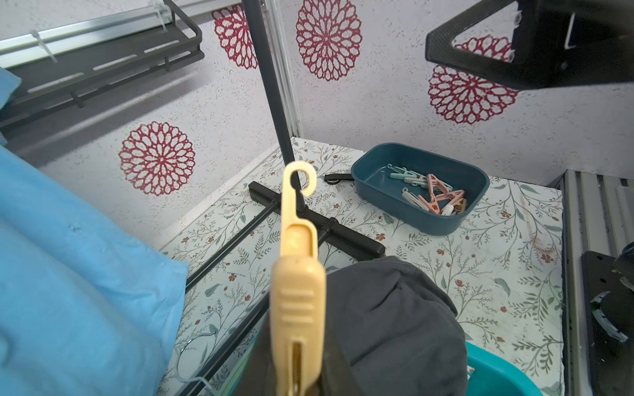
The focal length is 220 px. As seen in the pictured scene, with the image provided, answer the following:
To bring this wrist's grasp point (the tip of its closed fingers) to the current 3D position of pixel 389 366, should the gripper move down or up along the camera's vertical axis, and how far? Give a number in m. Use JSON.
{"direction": "down", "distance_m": 0.101}

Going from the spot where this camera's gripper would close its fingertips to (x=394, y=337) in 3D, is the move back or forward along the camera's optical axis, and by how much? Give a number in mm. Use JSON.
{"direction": "forward", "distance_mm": 129}

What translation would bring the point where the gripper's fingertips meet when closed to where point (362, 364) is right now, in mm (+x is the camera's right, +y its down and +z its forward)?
(59, 102, 119)

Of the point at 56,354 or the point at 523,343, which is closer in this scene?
the point at 56,354

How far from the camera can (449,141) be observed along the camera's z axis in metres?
0.58

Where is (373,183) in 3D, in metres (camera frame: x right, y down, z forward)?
(0.176, -0.030, 0.546)

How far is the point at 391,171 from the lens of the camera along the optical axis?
0.57 meters

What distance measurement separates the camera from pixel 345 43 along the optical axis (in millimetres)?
592

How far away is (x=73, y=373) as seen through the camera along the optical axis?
24.0 cm

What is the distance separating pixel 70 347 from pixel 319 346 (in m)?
0.34

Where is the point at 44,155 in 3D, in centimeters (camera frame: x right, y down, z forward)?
(-44.3, -6.6, 38.1)

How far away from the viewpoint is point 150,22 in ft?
1.38

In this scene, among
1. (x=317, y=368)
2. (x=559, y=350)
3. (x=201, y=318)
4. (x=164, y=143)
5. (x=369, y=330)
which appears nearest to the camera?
(x=317, y=368)

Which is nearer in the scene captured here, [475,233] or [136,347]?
[136,347]

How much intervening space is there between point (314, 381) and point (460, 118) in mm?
645

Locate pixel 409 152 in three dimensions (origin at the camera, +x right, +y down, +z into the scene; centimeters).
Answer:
(26.4, -10.0, 54.4)

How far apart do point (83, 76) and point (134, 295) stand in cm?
31.5

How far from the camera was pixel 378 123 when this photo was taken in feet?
2.21

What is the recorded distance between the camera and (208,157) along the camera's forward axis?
23.97 inches

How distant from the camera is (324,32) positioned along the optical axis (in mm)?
607

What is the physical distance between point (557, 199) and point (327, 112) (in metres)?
0.59

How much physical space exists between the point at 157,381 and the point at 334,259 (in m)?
0.32

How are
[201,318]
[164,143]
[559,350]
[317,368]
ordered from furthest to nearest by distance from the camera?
[164,143]
[201,318]
[559,350]
[317,368]

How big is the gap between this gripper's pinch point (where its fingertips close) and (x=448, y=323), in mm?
191

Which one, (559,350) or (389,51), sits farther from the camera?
(389,51)

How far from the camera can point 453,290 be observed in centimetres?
35.1

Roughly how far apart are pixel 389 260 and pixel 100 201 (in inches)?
21.97
